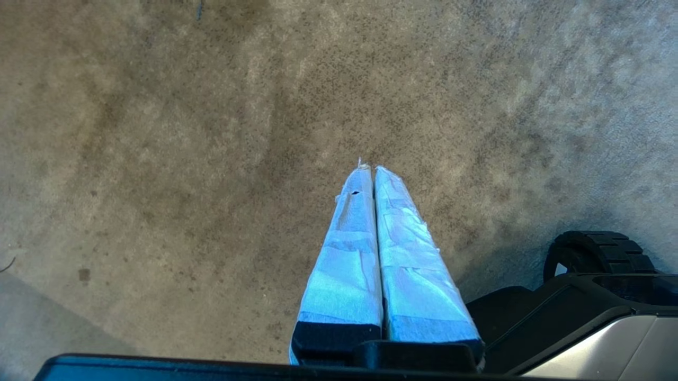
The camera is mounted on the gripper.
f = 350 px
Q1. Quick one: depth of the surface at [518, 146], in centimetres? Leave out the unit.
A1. 49.1

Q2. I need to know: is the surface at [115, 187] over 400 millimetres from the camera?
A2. Yes

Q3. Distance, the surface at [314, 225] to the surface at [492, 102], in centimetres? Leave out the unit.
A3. 31.1

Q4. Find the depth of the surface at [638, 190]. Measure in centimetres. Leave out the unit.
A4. 50.3

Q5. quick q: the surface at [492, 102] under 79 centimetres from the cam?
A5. Yes

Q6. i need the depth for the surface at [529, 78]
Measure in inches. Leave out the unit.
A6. 18.5

